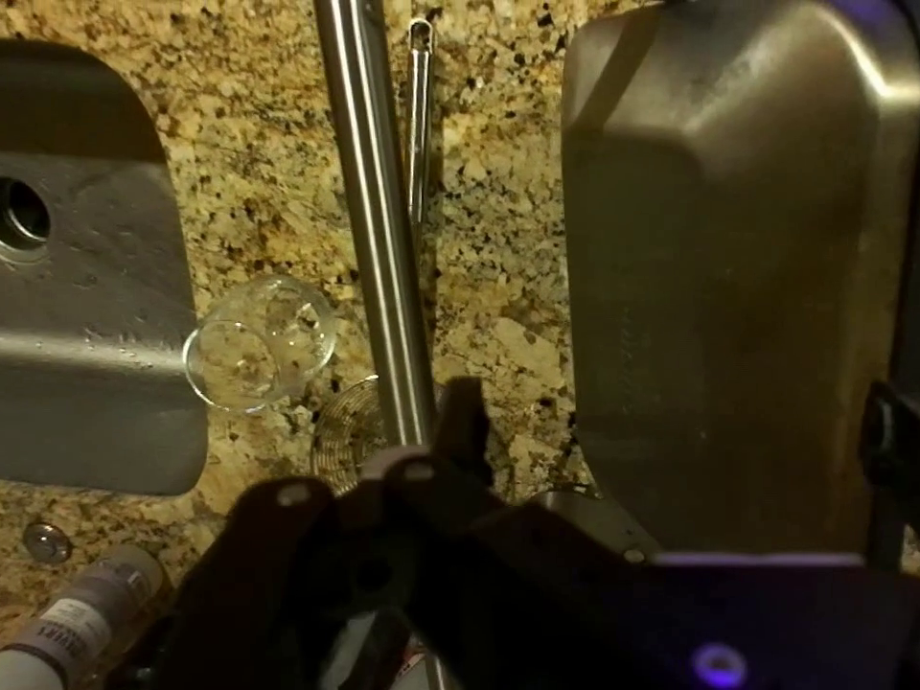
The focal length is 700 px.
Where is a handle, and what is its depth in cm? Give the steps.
Location: (378, 230)
Edge pixels: (351, 224), (408, 216)
Size in the image = sqrt((408 - 351)^2 + (224 - 216)^2) = 58 px
Physical size ≈ 1.8 cm
Distance = focal length * physical size / size in the image = 700 * 1.8 / 58 = 21.7 cm
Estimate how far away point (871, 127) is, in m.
0.202
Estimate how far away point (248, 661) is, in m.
0.077
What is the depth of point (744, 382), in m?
0.263
